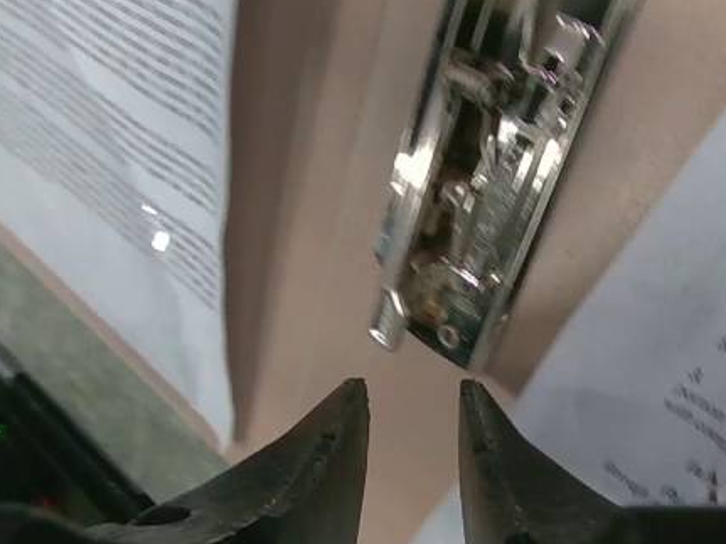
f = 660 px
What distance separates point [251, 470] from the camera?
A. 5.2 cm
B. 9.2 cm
B.

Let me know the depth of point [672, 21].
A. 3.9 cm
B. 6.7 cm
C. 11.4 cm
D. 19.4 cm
C.

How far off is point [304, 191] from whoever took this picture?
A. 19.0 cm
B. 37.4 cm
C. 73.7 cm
A.

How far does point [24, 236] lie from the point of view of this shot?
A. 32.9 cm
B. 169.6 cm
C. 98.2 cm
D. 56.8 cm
A.

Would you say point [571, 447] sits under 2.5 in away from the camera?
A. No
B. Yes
A.

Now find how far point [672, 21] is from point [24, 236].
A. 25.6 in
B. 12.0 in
B.

